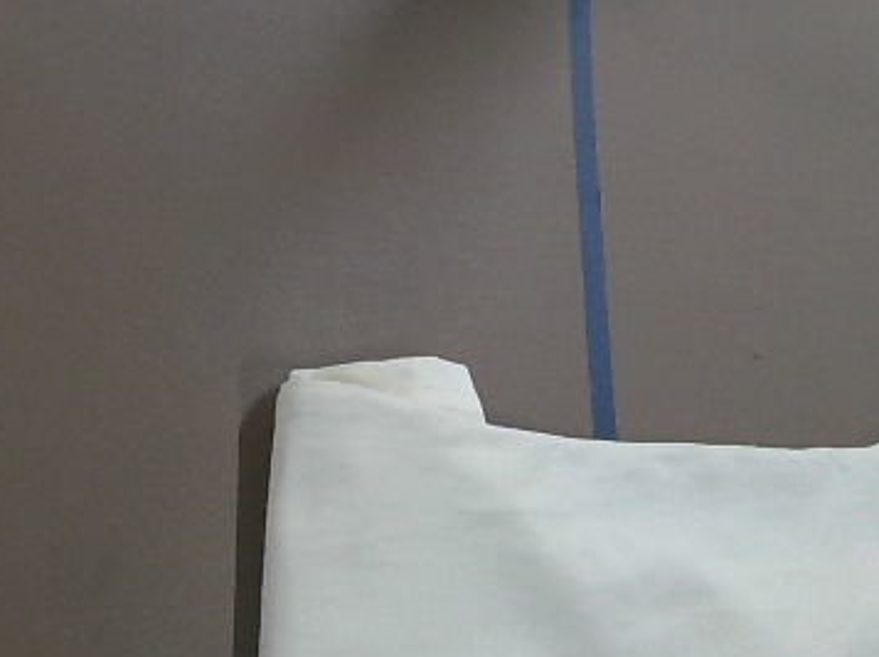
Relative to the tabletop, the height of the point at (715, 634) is 0.0 cm.
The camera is 32.4 cm above the tabletop.
